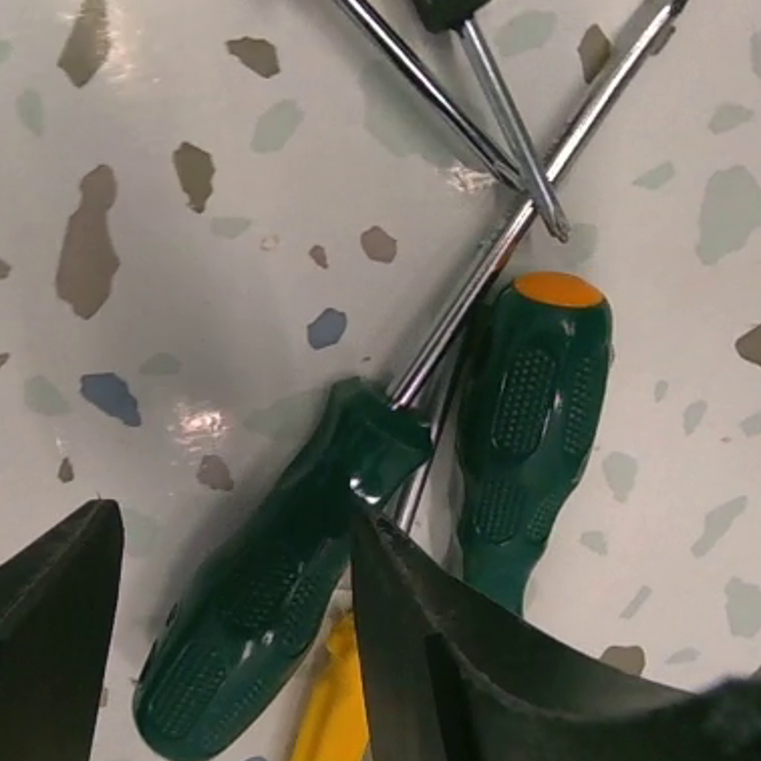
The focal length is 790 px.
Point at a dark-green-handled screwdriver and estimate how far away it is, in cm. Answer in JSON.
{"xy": [532, 393], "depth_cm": 15.2}
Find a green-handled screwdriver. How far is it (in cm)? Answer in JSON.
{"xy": [240, 631], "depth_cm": 16.6}
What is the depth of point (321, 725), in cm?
19.8
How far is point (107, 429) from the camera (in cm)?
17.6
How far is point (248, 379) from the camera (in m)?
0.173
